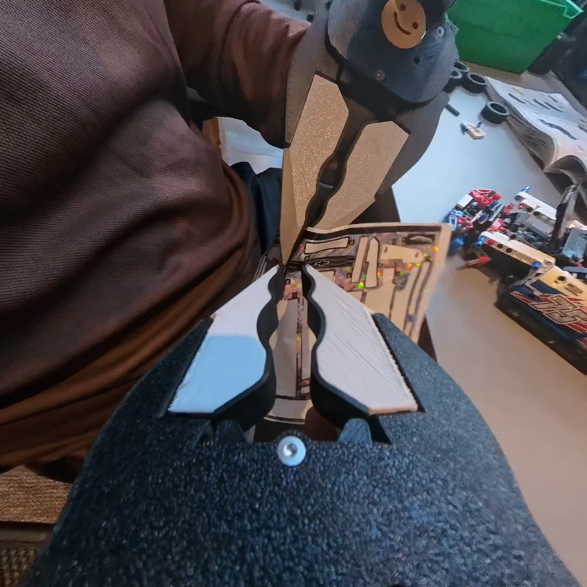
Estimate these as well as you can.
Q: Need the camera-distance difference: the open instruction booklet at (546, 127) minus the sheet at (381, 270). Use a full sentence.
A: The difference in camera distance, the open instruction booklet at (546, 127) minus the sheet at (381, 270), is 26.7 centimetres.
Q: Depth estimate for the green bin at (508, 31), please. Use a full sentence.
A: The green bin at (508, 31) lies at roughly 48.7 centimetres from the camera.
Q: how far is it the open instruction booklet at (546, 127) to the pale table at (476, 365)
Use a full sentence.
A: The open instruction booklet at (546, 127) and the pale table at (476, 365) are 44.2 centimetres apart.
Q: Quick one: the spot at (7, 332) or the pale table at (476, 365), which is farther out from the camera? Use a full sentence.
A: Comparing how far the pale table at (476, 365) and the spot at (7, 332) are from the camera, the farther is the pale table at (476, 365).
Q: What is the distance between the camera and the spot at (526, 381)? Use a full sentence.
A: In camera coordinates, the spot at (526, 381) has a depth of 21.7 centimetres.
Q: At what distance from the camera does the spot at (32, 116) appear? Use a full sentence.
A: The spot at (32, 116) has a depth from the camera of 10.2 centimetres.
